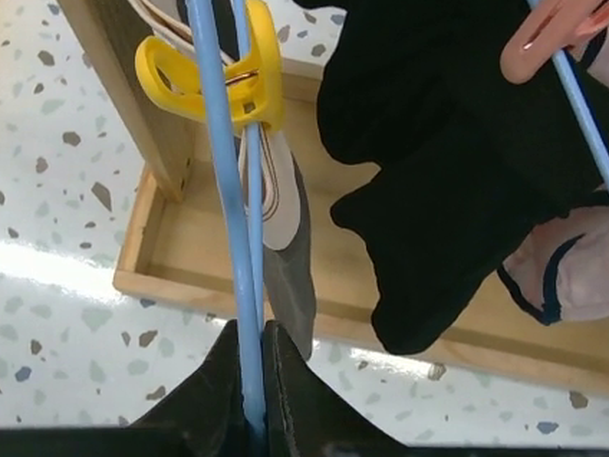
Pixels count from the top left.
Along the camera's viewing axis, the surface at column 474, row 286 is 28.5 centimeters out.
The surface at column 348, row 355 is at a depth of 51.7 centimeters.
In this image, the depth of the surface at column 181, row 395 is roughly 9.2 centimeters.
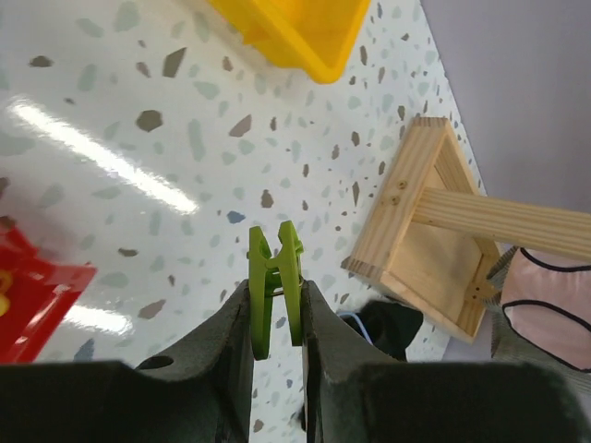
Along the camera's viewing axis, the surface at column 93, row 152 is 23.0 centimeters out.
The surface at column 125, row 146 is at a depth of 24.3 centimeters.
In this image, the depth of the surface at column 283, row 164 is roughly 35.2 centimeters.
